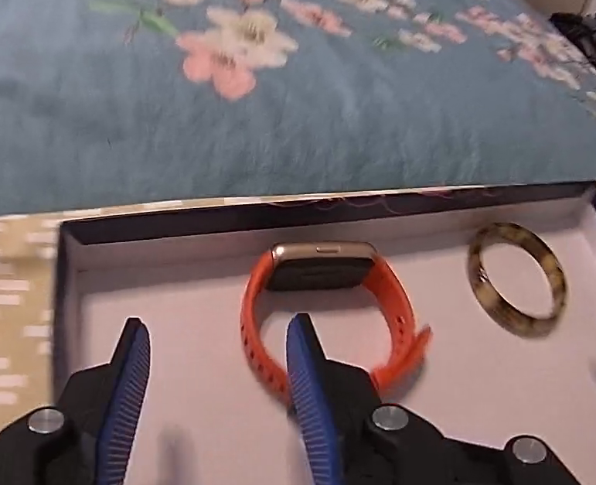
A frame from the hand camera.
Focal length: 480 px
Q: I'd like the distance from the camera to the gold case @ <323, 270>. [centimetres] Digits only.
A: 17.5
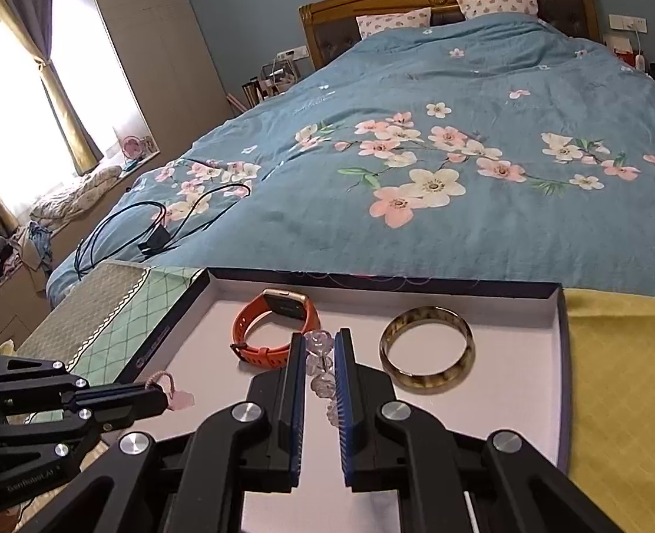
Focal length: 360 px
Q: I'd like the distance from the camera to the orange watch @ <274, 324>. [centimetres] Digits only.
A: 28.7
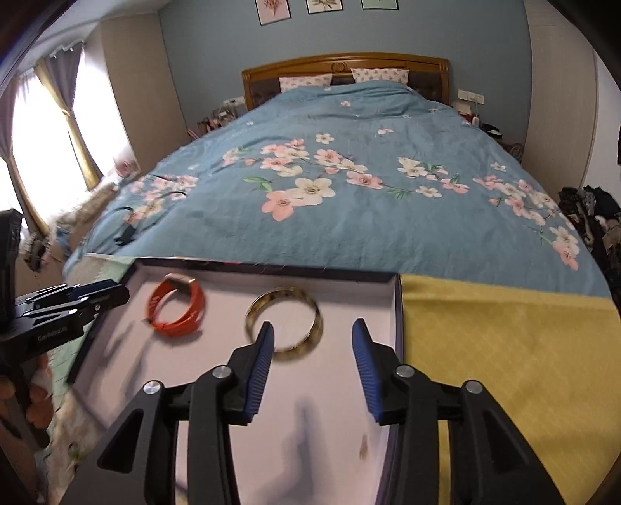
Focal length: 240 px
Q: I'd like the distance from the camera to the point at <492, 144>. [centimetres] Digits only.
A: 67.0
